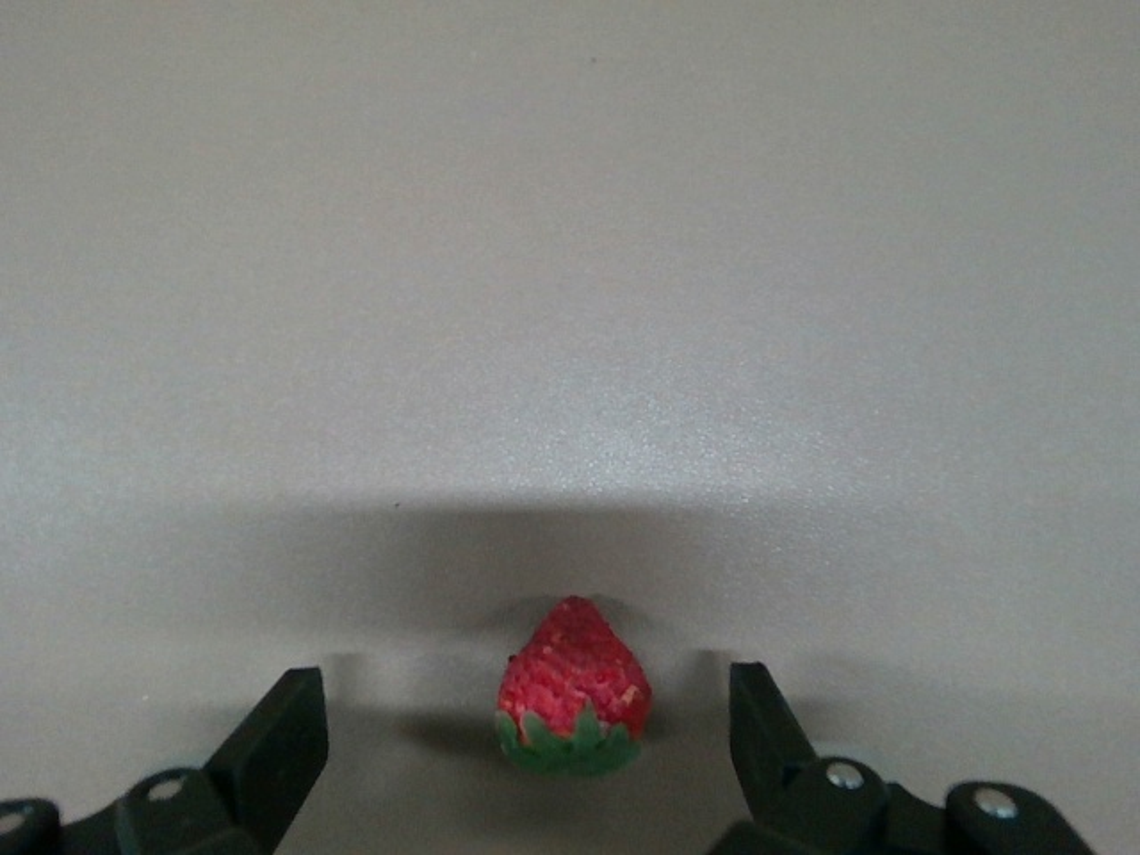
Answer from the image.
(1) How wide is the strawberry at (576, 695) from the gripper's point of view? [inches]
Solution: 1.2 inches
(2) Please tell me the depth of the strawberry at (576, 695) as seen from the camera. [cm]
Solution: 13.7 centimetres
